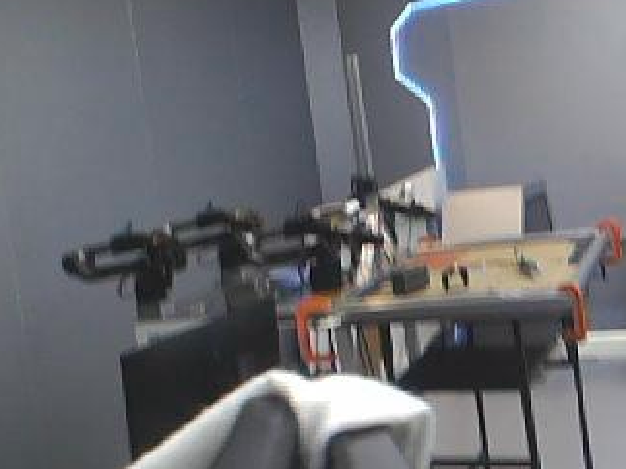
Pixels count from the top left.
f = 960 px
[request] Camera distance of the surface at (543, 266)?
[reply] 2.71m.
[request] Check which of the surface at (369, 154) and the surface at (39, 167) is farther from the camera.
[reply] The surface at (369, 154).
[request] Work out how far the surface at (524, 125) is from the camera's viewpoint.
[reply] 4.60m.
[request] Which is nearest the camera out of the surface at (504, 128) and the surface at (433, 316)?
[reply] The surface at (433, 316).
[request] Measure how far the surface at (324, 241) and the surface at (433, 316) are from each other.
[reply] 0.46m.
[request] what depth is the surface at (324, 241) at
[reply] 2.77m.
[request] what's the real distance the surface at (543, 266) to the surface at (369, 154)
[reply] 2.32m.
